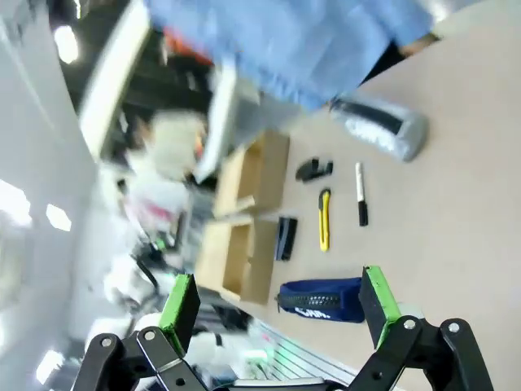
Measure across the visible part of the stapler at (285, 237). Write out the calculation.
True size ≈ 11.8 cm
Opposite edges: (283, 261), (288, 216)
Size in pixels = √((288 - 283)² + (261 - 216)²) = 45 px
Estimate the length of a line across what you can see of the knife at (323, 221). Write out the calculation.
True size ≈ 14.6 cm
Opposite edges: (323, 251), (325, 188)
Size in pixels = √((325 - 323)² + (251 - 188)²) = 63 px
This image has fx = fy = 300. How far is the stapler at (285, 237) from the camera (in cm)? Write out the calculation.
Distance = focal length × true size / size in pixels = 300 × 11.8 / 45 = 78.7 cm
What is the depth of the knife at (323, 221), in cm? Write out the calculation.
Distance = focal length × true size / size in pixels = 300 × 14.6 / 63 = 69.5 cm
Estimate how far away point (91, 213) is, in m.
5.126
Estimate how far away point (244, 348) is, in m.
0.988
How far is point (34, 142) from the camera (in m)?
2.449
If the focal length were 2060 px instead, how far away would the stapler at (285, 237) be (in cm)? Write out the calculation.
Distance = focal length × true size / size in pixels = 2060 × 11.8 / 45 = 540.2 cm
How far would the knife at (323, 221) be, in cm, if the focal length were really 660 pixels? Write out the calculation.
Distance = focal length × true size / size in pixels = 660 × 14.6 / 63 = 153.0 cm
